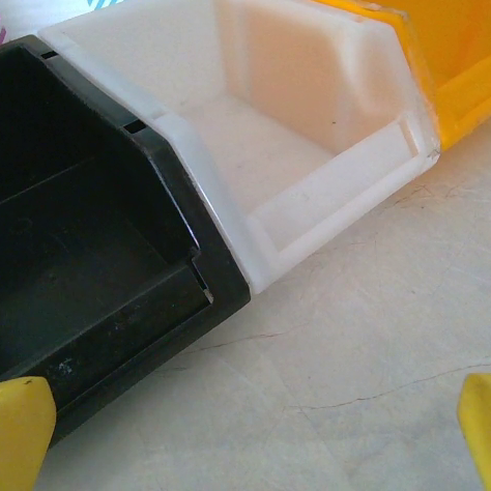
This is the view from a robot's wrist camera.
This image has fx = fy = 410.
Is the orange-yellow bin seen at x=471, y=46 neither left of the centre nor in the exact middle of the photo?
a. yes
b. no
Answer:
a
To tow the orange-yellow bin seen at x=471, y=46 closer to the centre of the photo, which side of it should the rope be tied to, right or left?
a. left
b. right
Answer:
a
